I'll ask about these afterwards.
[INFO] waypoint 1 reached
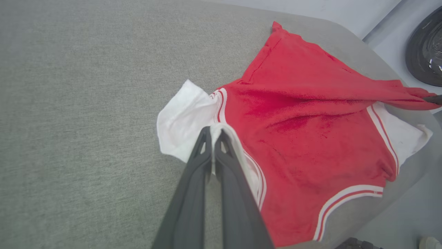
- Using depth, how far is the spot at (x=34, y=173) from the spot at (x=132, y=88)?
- ~116 millimeters.
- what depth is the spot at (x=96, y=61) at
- ~206 millimeters.
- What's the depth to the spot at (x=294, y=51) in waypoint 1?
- ~324 millimeters.
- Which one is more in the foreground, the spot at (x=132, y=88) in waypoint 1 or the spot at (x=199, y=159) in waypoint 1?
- The spot at (x=199, y=159) in waypoint 1.
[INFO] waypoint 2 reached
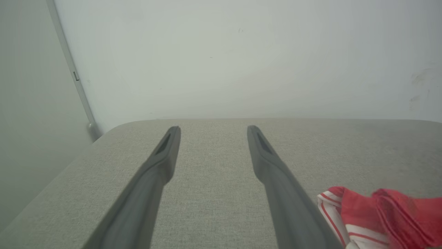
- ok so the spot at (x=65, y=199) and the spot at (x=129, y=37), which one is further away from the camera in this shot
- The spot at (x=129, y=37).
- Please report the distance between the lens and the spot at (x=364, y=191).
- ~262 millimeters.
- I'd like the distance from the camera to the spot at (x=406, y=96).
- ~677 millimeters.
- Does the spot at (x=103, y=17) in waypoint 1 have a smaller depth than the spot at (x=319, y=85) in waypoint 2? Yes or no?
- Yes.
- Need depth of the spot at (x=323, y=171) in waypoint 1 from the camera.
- ~215 millimeters.
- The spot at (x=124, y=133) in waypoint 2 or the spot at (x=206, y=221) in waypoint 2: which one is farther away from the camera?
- The spot at (x=124, y=133) in waypoint 2.
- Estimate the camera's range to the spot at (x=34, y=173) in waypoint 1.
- ~132 millimeters.
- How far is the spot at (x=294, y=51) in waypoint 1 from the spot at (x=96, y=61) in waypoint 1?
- ~324 millimeters.
